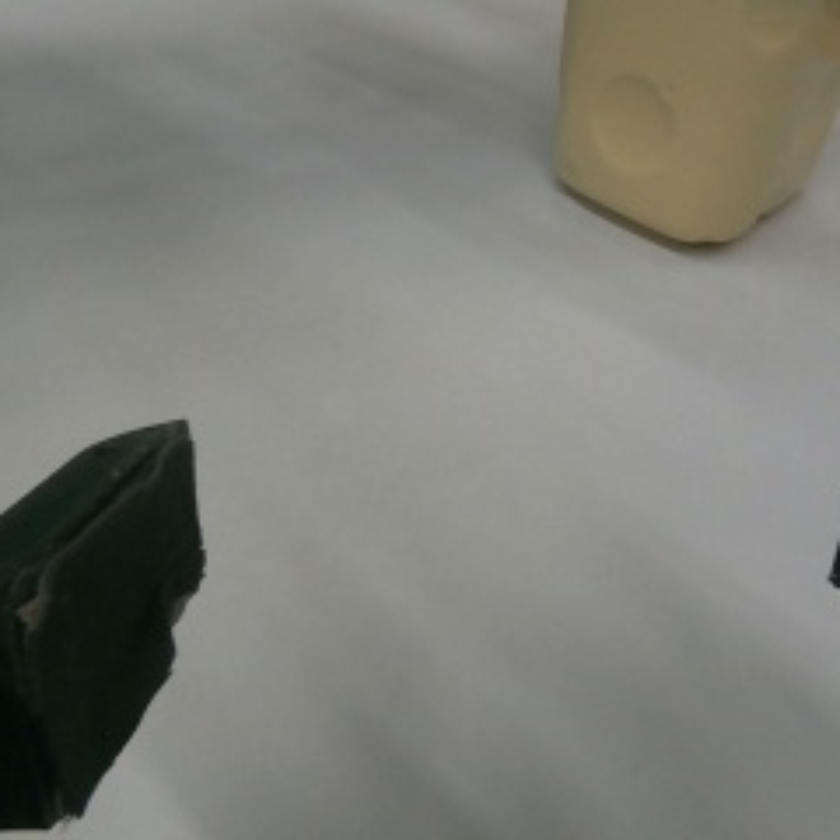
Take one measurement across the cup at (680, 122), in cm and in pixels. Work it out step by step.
Real size: about 9.4 cm
Edge pixels: (558, 122), (831, 122)
Apparent size = 831 - 558 = 273 px
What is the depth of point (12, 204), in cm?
30.1
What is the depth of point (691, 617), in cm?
18.1
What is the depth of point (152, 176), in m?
0.312
